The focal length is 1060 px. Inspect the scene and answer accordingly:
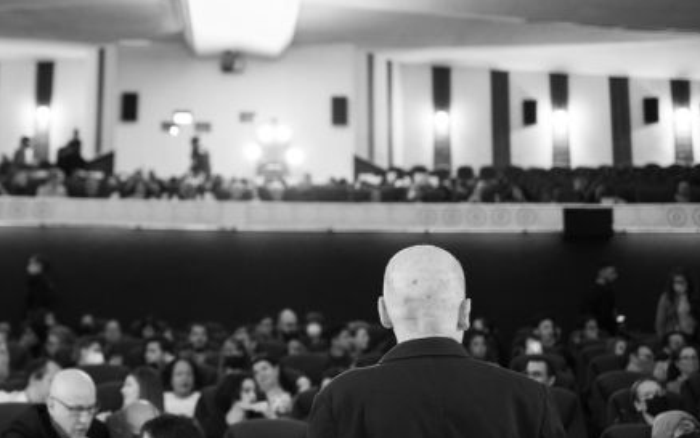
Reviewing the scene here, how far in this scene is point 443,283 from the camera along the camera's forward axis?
7.92ft

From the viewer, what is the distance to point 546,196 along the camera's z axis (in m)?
17.3

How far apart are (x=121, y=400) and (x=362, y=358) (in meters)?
2.13

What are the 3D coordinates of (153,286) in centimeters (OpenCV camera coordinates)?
(-308, 106, 1642)

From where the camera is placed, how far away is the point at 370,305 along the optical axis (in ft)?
54.8

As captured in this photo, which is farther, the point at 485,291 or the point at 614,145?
the point at 614,145

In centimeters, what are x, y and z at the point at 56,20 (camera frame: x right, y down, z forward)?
(-589, -402, 2071)

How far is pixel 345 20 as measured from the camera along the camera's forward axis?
69.4 ft

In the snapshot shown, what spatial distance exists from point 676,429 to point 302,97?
61.3 ft

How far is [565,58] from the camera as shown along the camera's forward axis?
24340 millimetres

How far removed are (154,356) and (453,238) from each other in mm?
8408

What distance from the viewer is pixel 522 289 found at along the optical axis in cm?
1650

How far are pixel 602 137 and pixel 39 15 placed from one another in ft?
42.4

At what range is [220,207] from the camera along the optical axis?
1656 centimetres

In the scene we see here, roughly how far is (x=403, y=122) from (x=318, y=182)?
3.25 metres

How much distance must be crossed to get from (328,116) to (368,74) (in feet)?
5.59

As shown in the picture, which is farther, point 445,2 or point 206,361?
point 445,2

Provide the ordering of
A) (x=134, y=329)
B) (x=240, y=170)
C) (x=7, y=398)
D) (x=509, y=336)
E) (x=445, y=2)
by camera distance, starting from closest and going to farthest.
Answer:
(x=7, y=398), (x=134, y=329), (x=509, y=336), (x=445, y=2), (x=240, y=170)

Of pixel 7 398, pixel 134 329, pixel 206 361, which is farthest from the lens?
pixel 134 329

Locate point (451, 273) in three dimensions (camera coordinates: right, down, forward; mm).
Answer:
(224, 121, 2429)

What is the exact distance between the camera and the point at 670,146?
2476 centimetres

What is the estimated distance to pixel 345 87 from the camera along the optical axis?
23110mm
